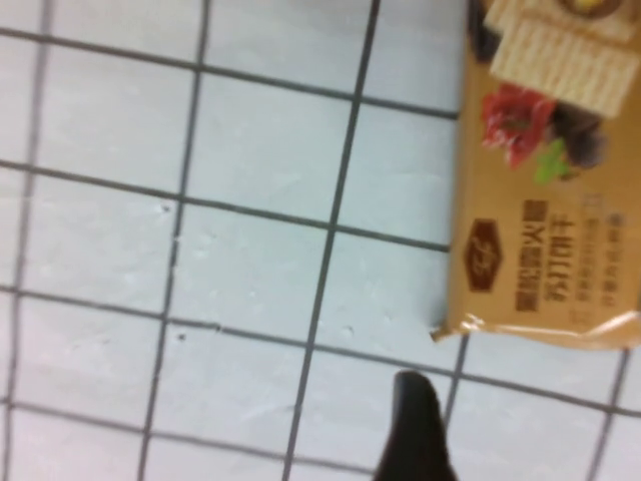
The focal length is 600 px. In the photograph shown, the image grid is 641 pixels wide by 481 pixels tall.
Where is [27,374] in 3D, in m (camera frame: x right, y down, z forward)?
(-0.111, 0.049, 0.236)

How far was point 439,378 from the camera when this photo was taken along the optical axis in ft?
0.781

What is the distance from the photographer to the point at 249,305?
0.232 metres

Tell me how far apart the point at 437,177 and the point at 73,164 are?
133mm

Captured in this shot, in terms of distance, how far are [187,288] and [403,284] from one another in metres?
0.083

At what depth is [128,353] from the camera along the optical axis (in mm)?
236

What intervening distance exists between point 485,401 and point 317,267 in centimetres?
8.7

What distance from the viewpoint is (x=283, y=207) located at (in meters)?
0.226

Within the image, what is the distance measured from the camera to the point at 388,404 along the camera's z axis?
242 millimetres

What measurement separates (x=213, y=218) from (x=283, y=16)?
77 mm

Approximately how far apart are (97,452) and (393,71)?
7.36 inches

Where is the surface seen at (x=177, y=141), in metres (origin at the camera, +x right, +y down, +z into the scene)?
(-0.049, -0.039, 0.220)

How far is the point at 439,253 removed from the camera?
0.227 m

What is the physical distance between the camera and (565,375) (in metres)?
0.239

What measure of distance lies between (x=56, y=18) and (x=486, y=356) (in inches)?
7.89

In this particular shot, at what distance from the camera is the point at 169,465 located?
24.6 cm

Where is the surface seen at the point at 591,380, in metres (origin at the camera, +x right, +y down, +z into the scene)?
(0.110, 0.052, 0.239)

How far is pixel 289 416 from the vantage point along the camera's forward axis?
0.791 feet
